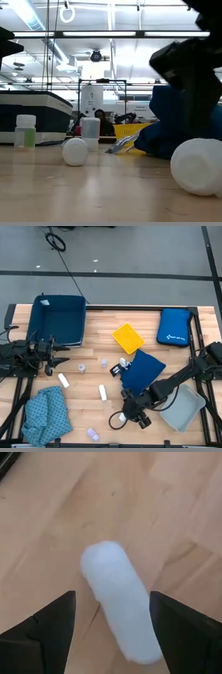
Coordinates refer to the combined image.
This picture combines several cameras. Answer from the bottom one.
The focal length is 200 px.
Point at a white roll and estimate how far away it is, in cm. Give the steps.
Location: (121, 600)
Opposite edges: (95, 544), (154, 662)
Size in the image = sqrt((154 - 95)**2 + (662 - 544)**2) = 132 px
Actual size ~ 9.1 cm
Distance = focal length * actual size / size in the image = 200 * 9.1 / 132 = 13.8 cm
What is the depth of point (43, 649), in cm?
5.5
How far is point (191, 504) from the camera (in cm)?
15.5
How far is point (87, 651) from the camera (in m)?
0.139
